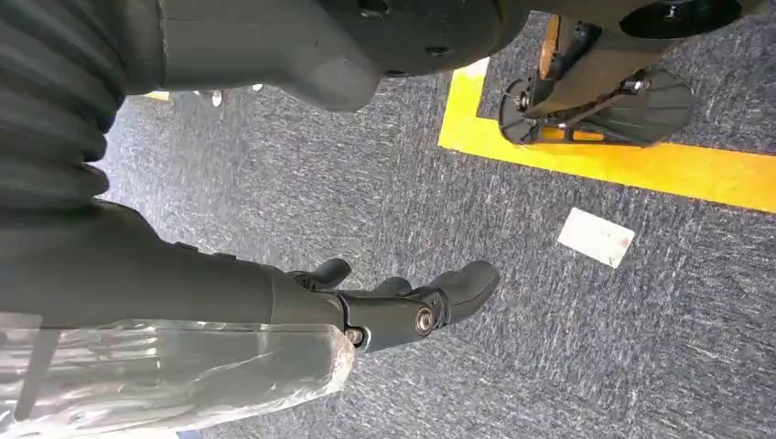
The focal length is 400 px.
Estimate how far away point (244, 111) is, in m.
1.026
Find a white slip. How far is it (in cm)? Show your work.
Pixel: (596, 236)
Edge pixels: (587, 255), (604, 219)
Size in the image = sqrt((604 - 587)**2 + (255 - 219)**2) = 40 px
Real size ~ 5.3 cm
Depth = focal length * real size / size in the image = 400 * 5.3 / 40 = 53.0 cm
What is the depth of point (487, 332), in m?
0.639
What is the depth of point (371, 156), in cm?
77.2
